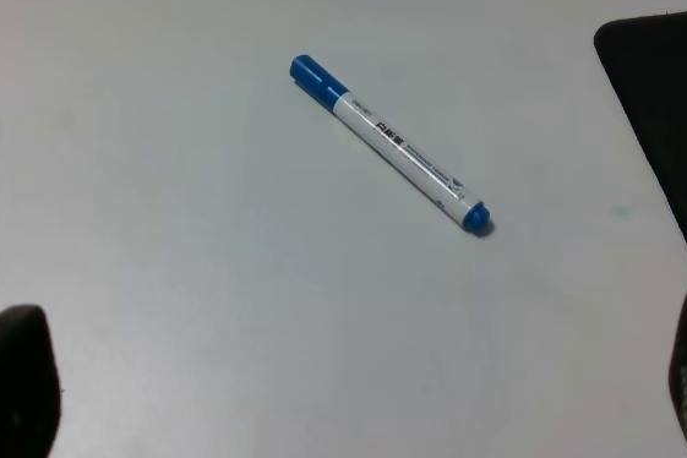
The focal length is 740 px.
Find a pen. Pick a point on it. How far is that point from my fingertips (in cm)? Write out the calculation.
Where the fingertips would meet: at (355, 349), depth ≈ 12.4 cm
Pen: at (391, 141), depth ≈ 38.4 cm
Ahead = object depth − fingertip depth = 38.4 − 12.4 = 26.0 cm
Right of the fingertips ≈ 2.6 cm
Down from the fingertips ≈ -4.4 cm
Total distance = √(ahead² + right² + down²) = √(26.0² + 2.6² + (-4.4)²) = 26.5 cm
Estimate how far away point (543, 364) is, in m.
0.339
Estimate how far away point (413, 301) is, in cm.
35.4
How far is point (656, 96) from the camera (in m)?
0.420
